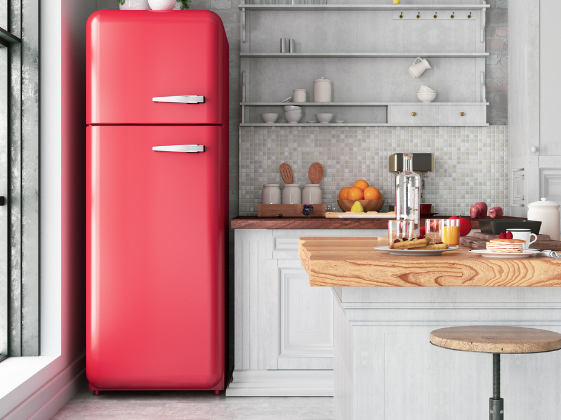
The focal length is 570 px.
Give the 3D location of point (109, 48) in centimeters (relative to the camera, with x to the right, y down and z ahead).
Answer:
(-93, -88, 305)

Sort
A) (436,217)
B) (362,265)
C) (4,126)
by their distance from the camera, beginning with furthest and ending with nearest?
(436,217) > (4,126) > (362,265)

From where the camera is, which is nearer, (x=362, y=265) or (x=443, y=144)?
(x=362, y=265)

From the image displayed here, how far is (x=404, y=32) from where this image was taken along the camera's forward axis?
3807mm

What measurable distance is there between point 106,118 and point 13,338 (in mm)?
1276

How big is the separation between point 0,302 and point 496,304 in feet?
8.07

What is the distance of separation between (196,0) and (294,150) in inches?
48.1

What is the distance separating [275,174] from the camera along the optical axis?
383cm

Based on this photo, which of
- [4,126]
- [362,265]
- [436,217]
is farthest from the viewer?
[436,217]

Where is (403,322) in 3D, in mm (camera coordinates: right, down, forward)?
(372, 338, 1714)

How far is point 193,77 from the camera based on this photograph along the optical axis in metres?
3.07

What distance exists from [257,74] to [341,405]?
95.0 inches

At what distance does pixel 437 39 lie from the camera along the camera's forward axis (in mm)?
3804

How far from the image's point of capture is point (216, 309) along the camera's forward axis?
313cm

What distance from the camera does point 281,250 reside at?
3279 millimetres

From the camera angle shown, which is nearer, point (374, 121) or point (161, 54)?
point (161, 54)

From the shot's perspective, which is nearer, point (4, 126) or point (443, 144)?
point (4, 126)

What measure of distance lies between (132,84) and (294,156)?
4.00 feet

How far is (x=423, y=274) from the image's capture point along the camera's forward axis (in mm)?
1541

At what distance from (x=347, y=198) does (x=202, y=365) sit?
4.54ft

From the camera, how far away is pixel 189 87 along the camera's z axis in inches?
121

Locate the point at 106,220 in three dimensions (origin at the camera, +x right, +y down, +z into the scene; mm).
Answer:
(-944, 59, 3083)

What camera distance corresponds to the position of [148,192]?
308 cm
